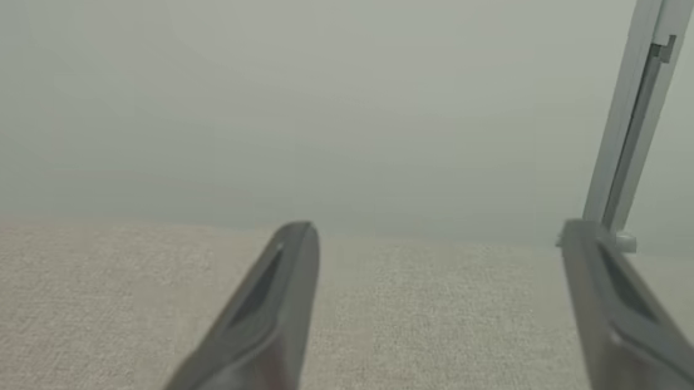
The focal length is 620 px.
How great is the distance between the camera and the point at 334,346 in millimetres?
334

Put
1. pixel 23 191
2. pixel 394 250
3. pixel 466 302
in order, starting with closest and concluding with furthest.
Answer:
pixel 466 302 < pixel 394 250 < pixel 23 191

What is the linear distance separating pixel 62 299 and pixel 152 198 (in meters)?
0.406

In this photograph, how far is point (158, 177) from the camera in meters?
0.758

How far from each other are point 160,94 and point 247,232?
1.025 feet

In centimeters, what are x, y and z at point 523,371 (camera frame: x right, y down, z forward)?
(9.4, 9.5, 31.8)

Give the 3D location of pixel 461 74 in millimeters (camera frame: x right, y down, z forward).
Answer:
(129, -136, 684)

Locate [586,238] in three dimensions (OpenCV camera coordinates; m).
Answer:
(0.038, 0.007, 0.093)

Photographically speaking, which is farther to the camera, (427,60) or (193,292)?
(427,60)

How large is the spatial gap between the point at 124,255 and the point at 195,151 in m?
0.332

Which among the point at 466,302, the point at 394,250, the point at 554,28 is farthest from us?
the point at 554,28

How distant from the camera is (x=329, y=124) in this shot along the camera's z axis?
71.9cm

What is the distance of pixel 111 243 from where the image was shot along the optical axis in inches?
17.39

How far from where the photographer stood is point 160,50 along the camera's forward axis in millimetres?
695

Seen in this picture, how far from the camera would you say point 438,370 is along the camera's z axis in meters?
0.317

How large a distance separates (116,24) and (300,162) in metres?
0.238

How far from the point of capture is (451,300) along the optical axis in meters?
0.383

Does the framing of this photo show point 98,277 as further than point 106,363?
Yes

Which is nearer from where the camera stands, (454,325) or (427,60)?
(454,325)

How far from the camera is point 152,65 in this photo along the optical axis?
0.702 metres

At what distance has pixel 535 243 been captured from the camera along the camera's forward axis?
0.771 m

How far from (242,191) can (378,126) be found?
7.06 inches

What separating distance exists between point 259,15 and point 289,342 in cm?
62.7
